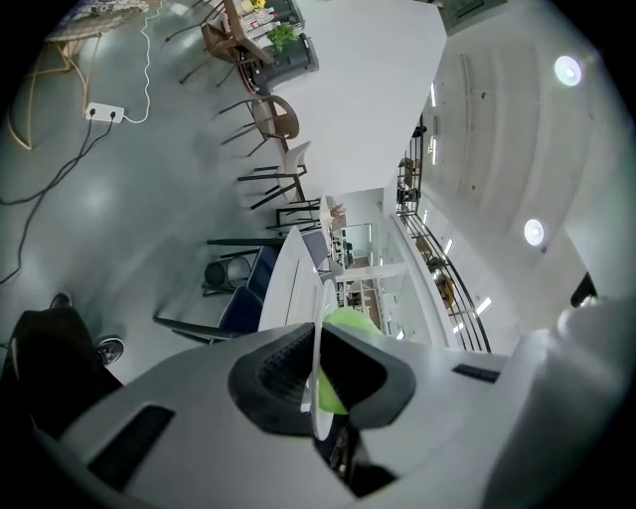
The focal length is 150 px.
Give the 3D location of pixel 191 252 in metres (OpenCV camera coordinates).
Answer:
(-0.822, 0.007, 0.810)

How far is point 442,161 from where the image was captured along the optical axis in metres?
3.78

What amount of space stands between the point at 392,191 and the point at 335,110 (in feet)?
10.52

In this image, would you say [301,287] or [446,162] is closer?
[301,287]

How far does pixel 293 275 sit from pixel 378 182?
10.070 ft

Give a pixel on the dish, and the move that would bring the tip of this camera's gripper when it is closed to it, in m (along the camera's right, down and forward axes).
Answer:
[318,343], offset (-0.008, 0.011, -0.016)

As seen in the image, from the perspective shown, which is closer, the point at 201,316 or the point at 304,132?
the point at 201,316

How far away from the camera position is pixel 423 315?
2.54 meters

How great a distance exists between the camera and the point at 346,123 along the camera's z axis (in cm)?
200.8

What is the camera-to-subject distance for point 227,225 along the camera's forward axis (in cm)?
115.9

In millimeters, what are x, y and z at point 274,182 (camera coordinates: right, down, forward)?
(-645, -1025, 2092)

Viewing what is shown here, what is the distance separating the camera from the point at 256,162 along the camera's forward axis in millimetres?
1651

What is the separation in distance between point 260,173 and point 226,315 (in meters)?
1.73

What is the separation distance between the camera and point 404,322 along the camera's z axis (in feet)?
11.62

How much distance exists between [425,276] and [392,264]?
859 mm

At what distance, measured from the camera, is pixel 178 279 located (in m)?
0.69

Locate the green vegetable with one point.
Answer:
(348,325)

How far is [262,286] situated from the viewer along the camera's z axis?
865 millimetres

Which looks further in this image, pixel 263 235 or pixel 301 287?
pixel 263 235
